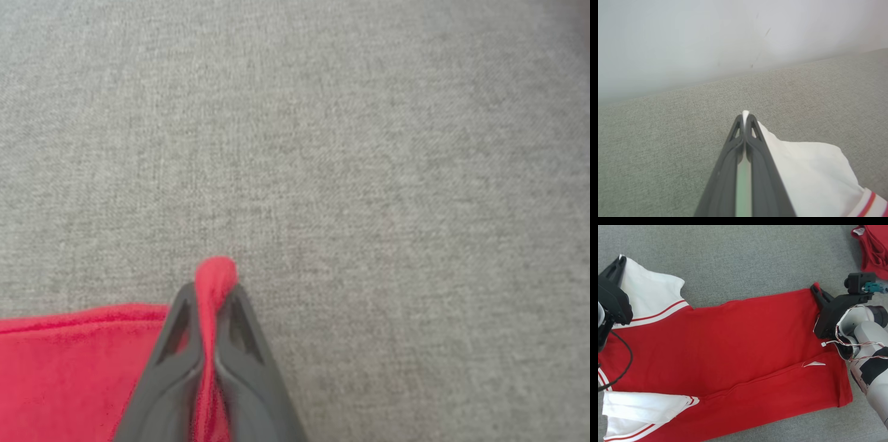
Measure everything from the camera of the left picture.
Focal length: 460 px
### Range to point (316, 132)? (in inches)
Looks like 5 in.

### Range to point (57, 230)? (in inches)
Looks like 5 in.

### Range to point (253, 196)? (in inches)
Looks like 5 in.

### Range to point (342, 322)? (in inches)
Looks like 4 in.

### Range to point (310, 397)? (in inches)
Looks like 4 in.

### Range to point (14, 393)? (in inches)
Looks like 4 in.

